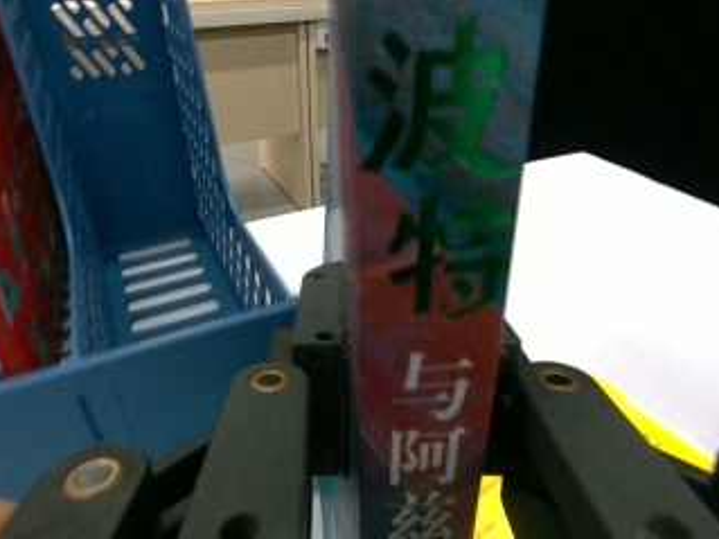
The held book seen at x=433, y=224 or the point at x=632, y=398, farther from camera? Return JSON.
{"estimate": "point at x=632, y=398"}
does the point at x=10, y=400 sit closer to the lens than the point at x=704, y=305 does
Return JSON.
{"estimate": true}
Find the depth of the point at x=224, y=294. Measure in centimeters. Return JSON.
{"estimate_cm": 34.8}
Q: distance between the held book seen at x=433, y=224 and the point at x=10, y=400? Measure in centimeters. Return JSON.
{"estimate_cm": 16.5}
